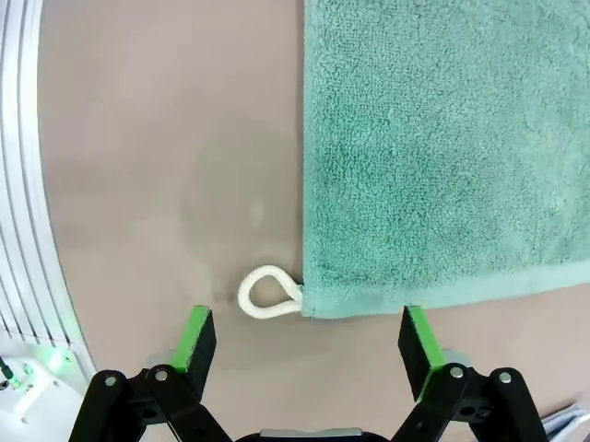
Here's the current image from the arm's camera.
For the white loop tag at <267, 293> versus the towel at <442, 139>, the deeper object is the white loop tag.
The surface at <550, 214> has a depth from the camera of 151 mm.
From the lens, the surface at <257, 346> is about 167 mm away.
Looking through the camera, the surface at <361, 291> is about 158 mm away.
